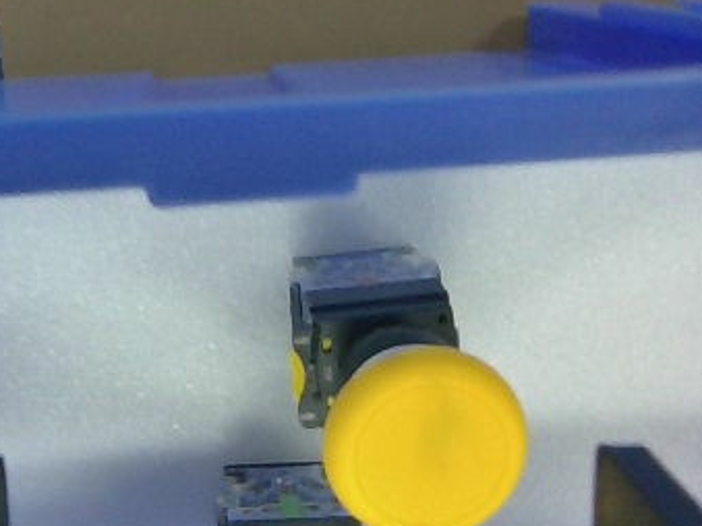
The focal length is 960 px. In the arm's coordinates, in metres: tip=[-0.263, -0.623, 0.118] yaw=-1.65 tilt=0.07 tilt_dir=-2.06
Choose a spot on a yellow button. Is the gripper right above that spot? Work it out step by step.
Yellow button: pixel (423, 425)
Spot straight below the gripper: (244, 289)
Offset right in the picture ≈ 0.028 m
Offset up in the picture ≈ -0.005 m
Picture right, in the arm's axes = (cos(yaw), sin(yaw)) = (cos(-1.65), sin(-1.65)) = (-0.079, -0.997)
Picture up, in the arm's axes = (-sin(yaw), cos(yaw)) = (0.997, -0.079)
Move = offset right × picture right + offset up × picture up = 0.028 × (-0.079, -0.997) + (-0.005) × (0.997, -0.079) = (-0.007, -0.028) m
New position = tip + move = (-0.263, -0.623) + (-0.007, -0.028) = (-0.270, -0.651) m
Distance to move = √((-0.007)² + (-0.028)²) = 0.029 m
Lined up (within 0.02 m)? 0.029 ≥ 0.02, so no
